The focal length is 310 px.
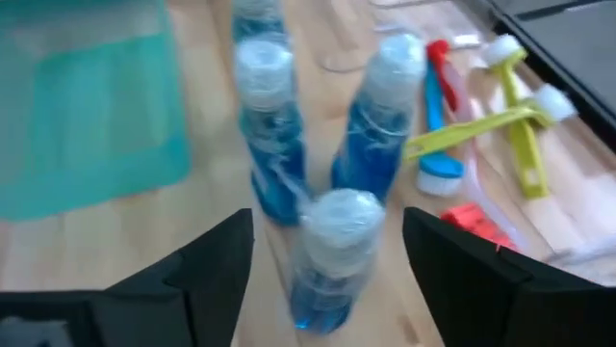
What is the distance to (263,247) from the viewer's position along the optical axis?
0.273 meters

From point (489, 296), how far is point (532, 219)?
27.6 cm

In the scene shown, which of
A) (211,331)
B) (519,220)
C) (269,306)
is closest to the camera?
(211,331)

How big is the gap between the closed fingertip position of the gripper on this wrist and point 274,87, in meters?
0.086

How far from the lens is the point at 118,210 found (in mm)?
294

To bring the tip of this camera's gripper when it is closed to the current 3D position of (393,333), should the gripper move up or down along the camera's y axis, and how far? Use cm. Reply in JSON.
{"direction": "down", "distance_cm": 10.4}

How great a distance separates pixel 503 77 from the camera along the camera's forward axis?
349 millimetres

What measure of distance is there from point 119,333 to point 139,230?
0.280 meters

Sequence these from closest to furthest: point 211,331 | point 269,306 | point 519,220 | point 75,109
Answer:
point 211,331, point 269,306, point 519,220, point 75,109

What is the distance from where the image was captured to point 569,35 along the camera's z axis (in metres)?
0.390

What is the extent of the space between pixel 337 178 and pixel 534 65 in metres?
0.302

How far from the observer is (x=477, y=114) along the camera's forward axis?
1.144 ft

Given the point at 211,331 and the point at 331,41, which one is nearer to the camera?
the point at 211,331

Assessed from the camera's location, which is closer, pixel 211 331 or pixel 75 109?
pixel 211 331

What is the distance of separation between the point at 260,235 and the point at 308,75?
20.5 centimetres

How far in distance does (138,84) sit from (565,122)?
0.486 meters

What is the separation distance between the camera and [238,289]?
0.292ft

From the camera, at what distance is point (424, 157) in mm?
295

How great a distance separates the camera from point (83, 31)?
0.385m

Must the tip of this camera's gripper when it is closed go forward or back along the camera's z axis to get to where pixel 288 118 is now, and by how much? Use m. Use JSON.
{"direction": "forward", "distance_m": 0.071}

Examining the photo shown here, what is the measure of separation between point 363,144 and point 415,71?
0.176 feet

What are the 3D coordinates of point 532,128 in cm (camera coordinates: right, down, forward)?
(24.3, -4.8, 33.4)

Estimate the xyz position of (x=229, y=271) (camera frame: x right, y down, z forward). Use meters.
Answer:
(-0.020, 0.025, 0.080)

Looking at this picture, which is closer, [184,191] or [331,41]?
[184,191]

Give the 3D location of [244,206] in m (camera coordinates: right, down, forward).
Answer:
(-0.058, 0.031, 0.293)

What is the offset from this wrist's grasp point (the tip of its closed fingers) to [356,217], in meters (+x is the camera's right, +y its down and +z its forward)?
(0.008, -0.002, 0.008)

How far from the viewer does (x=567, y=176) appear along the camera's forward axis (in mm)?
306
